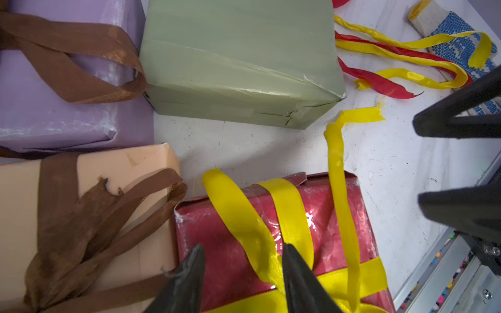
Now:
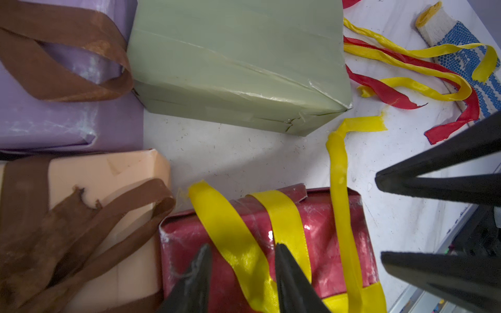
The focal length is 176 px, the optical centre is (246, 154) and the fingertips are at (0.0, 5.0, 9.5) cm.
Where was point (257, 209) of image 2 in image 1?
[261, 193]
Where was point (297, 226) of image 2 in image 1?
[298, 205]
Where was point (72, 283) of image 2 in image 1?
[102, 259]
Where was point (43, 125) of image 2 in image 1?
[73, 124]
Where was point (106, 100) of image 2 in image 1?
[124, 100]
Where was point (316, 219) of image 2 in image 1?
[316, 199]
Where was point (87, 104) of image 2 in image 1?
[108, 104]
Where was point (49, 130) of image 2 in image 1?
[78, 128]
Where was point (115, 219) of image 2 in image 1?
[136, 203]
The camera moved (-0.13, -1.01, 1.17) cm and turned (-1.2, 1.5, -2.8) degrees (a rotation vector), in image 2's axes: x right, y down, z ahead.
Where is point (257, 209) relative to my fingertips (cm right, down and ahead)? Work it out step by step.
Match in image 1: (261, 193)
Lens distortion: small
Corrected for the turn = (261, 193) rotated by (1.2, -1.5, 2.8) degrees = (254, 190)
Shift in y = 190 - 209 = -19 px
Pixels from centre = 190 - 154 = 36 px
Depth = (focal length * move down - pixels from centre * move ahead) / shift = (176 * (-1.01) - 36 * 1.17) / (-19) = (-177.76 - 42.12) / (-19) = -219.88 / (-19) = 11.6 cm
Right of the camera ~ 0.7 cm
Down from the camera ~ 3.4 cm
Offset = (right, down, depth) - fingertips = (0.7, 3.4, 11.6) - (0.0, 5.0, 9.5) = (0.7, -1.6, 2.1) cm
Between the fingers? no
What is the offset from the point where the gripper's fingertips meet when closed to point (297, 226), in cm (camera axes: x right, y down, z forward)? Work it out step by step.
Match in image 1: (298, 205)
Lens distortion: small
Corrected for the turn = (298, 205) rotated by (1.2, -1.5, 2.8) degrees = (290, 203)
Shift in y = 203 - 226 = -23 px
Pixels from centre = 203 - 154 = 49 px
Depth = (focal length * move down - pixels from centre * move ahead) / shift = (176 * (-1.01) - 49 * 1.17) / (-23) = (-177.76 - 57.33) / (-23) = -235.09 / (-23) = 10.2 cm
Right of the camera ~ 2.9 cm
Down from the camera ~ 3.9 cm
Offset = (right, down, depth) - fingertips = (2.9, 3.9, 10.2) - (0.0, 5.0, 9.5) = (2.9, -1.1, 0.7) cm
Between the fingers? maybe
